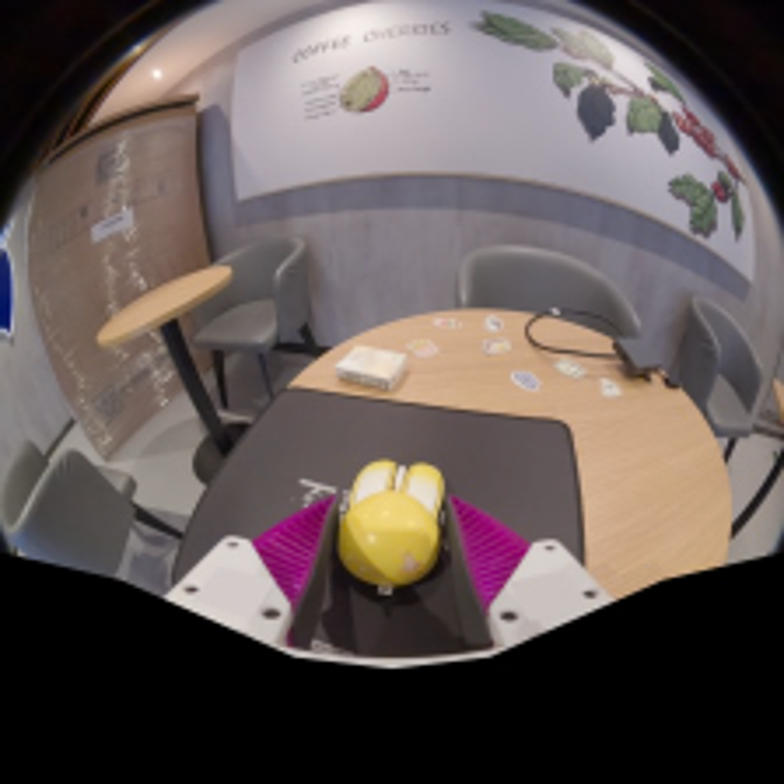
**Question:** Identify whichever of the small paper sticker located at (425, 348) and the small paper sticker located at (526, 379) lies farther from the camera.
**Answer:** the small paper sticker located at (425, 348)

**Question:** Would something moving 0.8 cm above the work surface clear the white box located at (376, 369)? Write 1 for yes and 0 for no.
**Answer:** 0

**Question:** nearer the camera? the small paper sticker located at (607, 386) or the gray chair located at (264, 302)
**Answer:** the small paper sticker

